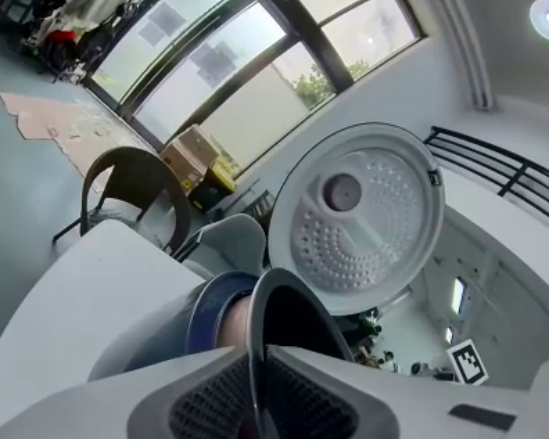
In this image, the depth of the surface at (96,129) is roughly 2.082 metres.
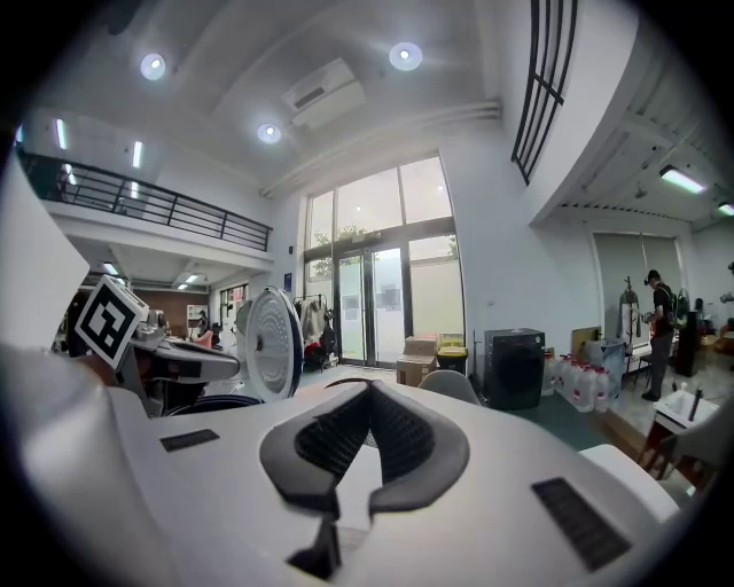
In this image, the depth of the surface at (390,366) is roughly 3.744 metres.
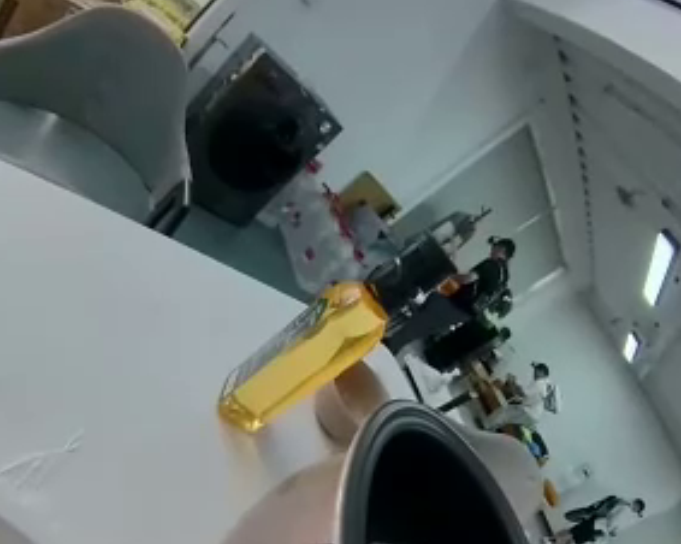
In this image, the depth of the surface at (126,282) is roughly 0.271 metres.
